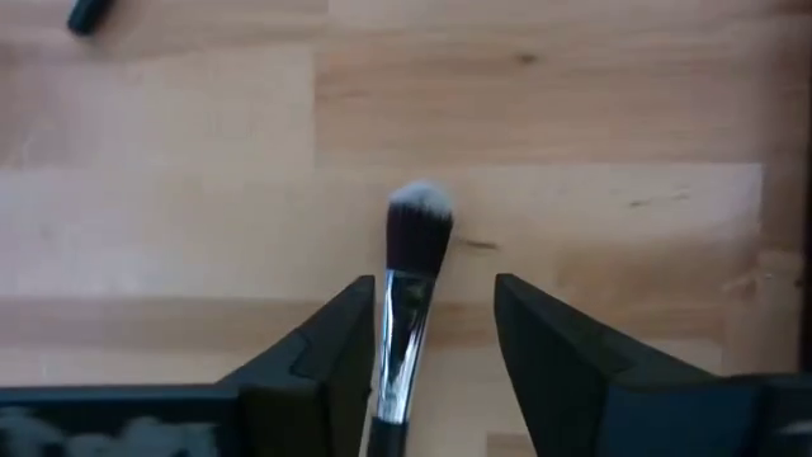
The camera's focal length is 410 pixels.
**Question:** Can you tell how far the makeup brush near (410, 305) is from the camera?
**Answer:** Around 12.7 centimeters

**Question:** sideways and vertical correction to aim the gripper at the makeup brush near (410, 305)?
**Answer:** 0.8 centimeters to the left and 1.2 centimeters down

